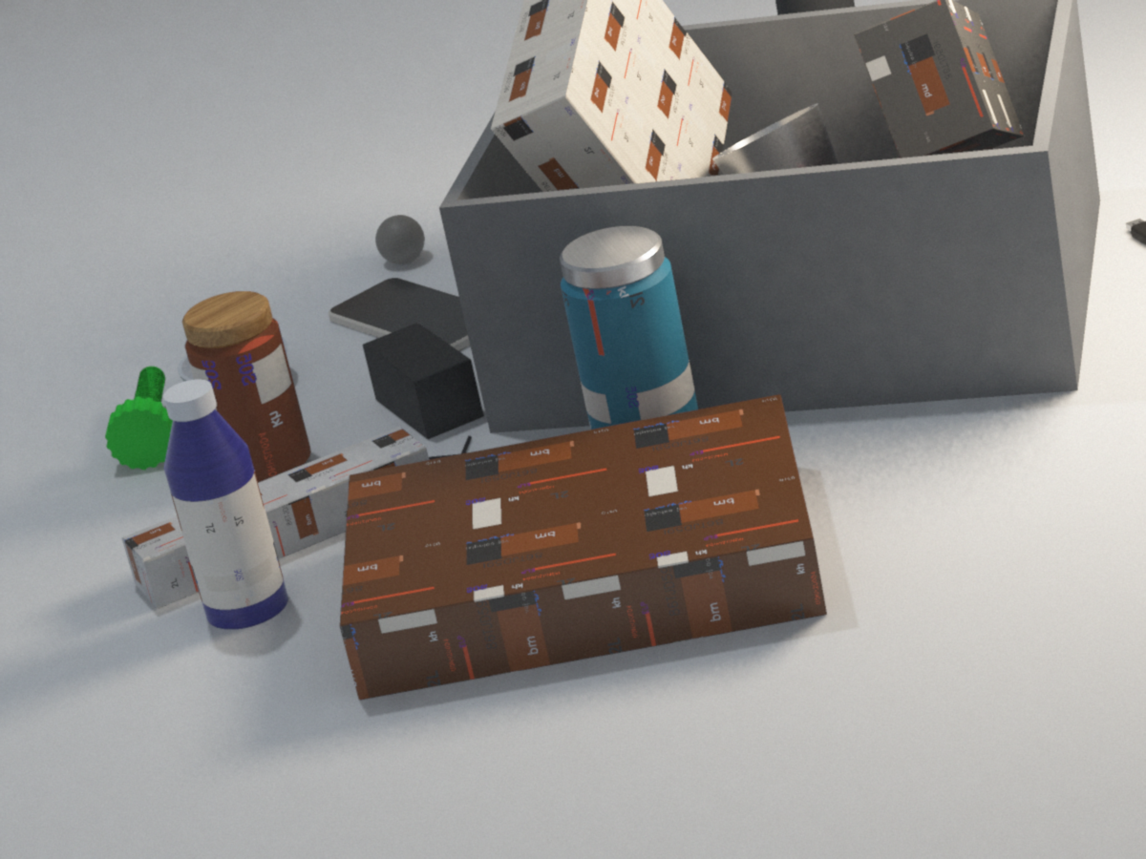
<question>How far away from the viewer does the jar located at x=248, y=377 sit (meters)?</question>
<answer>Roughly 1.98 meters.</answer>
<question>Is distance camera to the phone located at x=403, y=311 smaller than 1 meter? Answer yes or no.</question>
<answer>No.</answer>
<question>Next, the distance between the bottle located at x=221, y=513 and the box located at x=576, y=548. Use meters.</question>
<answer>Roughly 0.23 meters.</answer>
